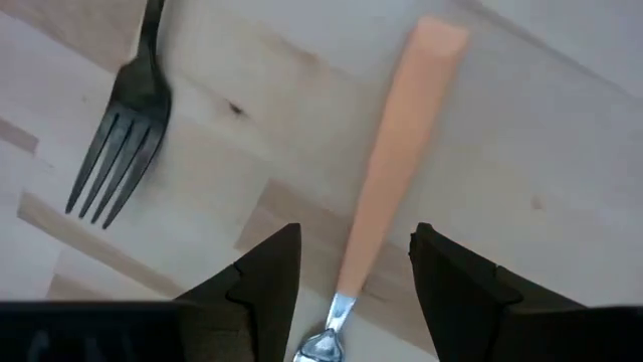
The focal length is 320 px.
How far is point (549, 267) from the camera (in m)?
0.133
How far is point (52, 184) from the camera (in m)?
0.155
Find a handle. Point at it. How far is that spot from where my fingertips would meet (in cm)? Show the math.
Where the fingertips would meet: pixel (355, 238), depth ≈ 10.9 cm
Handle: pixel (436, 45), depth ≈ 11.3 cm
Ahead = object depth − fingertip depth = 11.3 − 10.9 = 0.4 cm
Right of the fingertips ≈ 2.9 cm
Down from the fingertips ≈ -6.7 cm
Total distance = √(ahead² + right² + down²) = √(0.4² + 2.9² + (-6.7)²) = 7.3 cm
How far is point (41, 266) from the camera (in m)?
0.170
